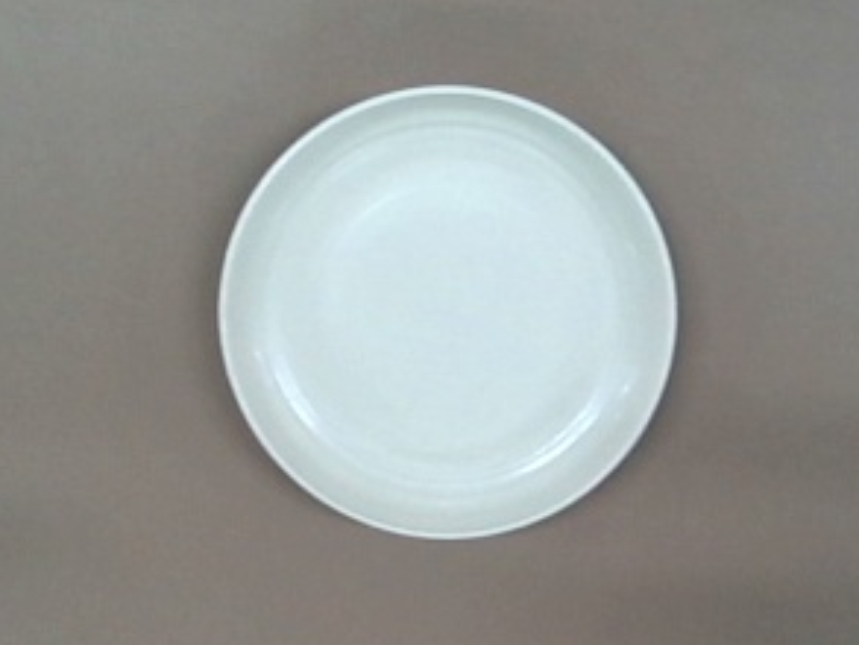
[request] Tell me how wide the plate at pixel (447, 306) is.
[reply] 198 mm
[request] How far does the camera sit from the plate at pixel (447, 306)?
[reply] 513 mm
